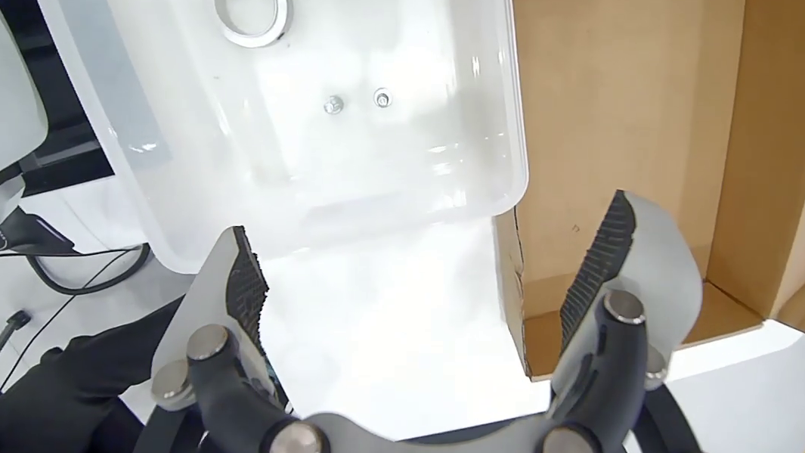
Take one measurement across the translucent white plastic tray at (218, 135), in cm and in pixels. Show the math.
True span: about 19.5 cm
Opposite edges: (60, 49), (510, 4)
Apparent span = sqrt((510 - 60)^2 + (49 - 4)^2) = 452 px
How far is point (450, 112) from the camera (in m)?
0.264
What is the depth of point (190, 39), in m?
0.233
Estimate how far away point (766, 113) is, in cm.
25.5
